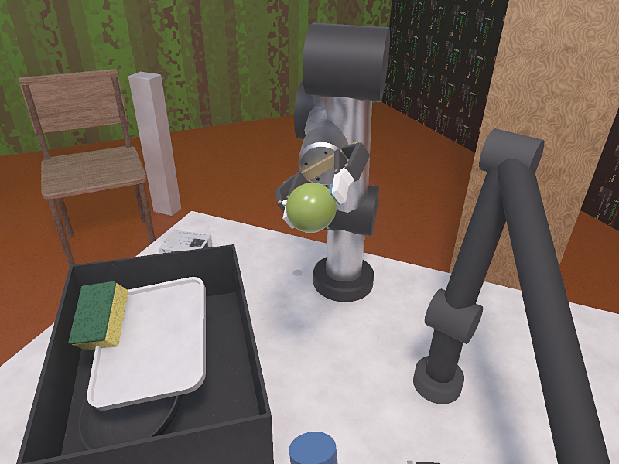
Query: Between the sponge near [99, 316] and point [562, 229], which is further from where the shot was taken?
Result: Point [562, 229].
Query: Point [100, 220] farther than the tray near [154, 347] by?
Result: 78.9 inches.
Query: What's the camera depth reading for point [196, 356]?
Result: 28.2 inches.
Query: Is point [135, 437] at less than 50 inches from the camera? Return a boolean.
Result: True
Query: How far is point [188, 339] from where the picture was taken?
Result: 29.1 inches.
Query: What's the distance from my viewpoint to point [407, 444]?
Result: 28.1 inches.
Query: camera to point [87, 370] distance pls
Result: 32.2 inches.
